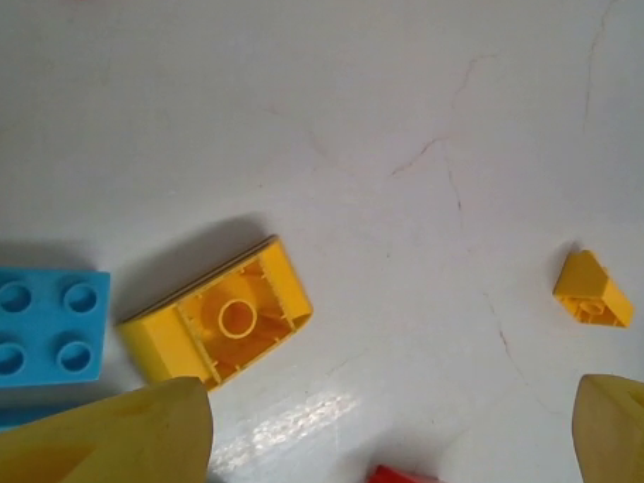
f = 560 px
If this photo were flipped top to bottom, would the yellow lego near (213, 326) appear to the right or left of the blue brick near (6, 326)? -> right
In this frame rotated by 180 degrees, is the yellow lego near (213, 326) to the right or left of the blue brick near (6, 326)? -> left
